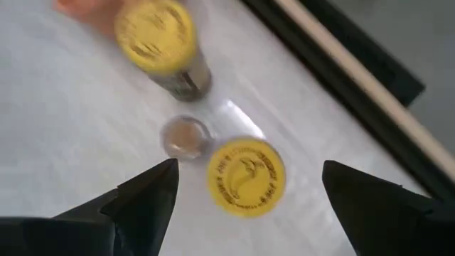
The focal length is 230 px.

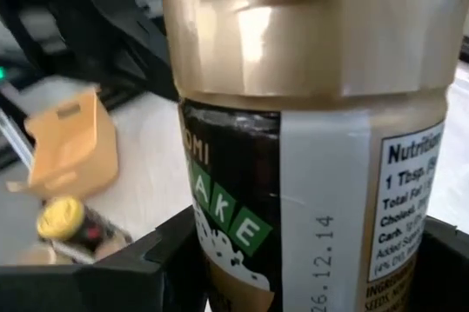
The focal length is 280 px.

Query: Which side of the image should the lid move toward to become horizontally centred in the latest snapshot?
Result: Right
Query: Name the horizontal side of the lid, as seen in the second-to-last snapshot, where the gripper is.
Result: Right
